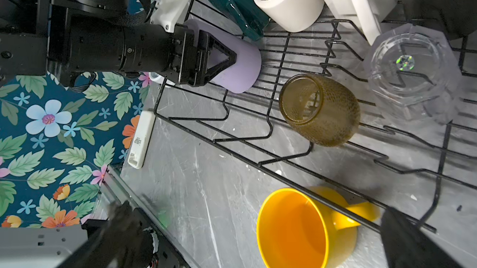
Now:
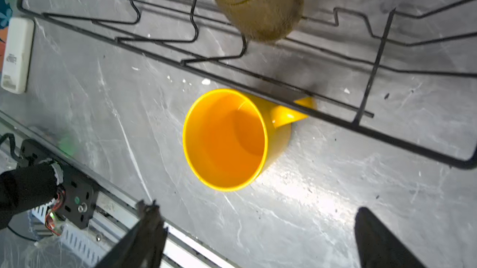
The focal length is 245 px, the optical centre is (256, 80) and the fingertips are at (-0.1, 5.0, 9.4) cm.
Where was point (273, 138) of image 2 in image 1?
[335, 239]
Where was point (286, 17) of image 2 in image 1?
[343, 129]
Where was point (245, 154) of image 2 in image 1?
[311, 251]
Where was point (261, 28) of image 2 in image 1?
[321, 138]
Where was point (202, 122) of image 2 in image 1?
[273, 214]
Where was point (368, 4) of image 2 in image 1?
[418, 120]
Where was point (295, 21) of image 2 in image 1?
[354, 128]
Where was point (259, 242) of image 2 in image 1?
out of view
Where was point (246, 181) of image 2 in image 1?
out of view
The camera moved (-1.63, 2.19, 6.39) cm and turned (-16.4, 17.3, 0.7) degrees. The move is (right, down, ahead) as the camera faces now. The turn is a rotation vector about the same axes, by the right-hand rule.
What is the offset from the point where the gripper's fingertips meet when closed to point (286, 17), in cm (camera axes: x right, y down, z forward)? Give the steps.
Same point in image 1: (343, 129)
Lens distortion: small, but non-square pixels can throw off triangulation
Estimated depth ≈ 20.9 cm
Right of the camera ≈ 2.6 cm
Down from the camera ≈ -5.0 cm
From the fingertips = (right, down, depth) - fingertips = (2.6, -5.0, 20.9) - (-0.1, 5.0, 9.4) = (2.7, -10.0, 11.5) cm
Between the fingers? no
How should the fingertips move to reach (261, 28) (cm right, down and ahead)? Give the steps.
Same point in image 1: (321, 138)
Lens distortion: small, but non-square pixels can throw off triangulation
Estimated depth ≈ 20.4 cm
Right of the camera ≈ 0.4 cm
Down from the camera ≈ -4.1 cm
From the fingertips = (right, down, depth) - fingertips = (0.4, -4.1, 20.4) - (-0.1, 5.0, 9.4) = (0.5, -9.1, 11.0) cm
Between the fingers? no
